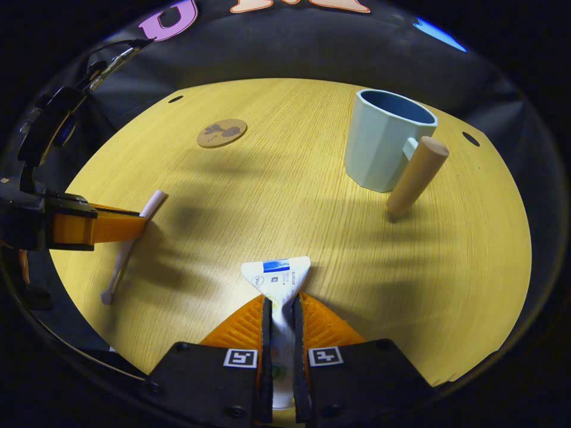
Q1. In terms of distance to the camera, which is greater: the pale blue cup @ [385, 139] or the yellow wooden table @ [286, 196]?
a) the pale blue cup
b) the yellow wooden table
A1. b)

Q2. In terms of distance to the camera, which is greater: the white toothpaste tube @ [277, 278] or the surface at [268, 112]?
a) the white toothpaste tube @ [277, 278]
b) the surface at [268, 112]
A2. b)

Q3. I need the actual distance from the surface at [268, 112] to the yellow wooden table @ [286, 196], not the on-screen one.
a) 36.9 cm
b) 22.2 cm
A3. b)

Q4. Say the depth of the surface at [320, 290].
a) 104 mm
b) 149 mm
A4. b)

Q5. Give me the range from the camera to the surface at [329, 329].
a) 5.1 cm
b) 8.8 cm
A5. b)

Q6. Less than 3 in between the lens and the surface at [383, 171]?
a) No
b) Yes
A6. a)

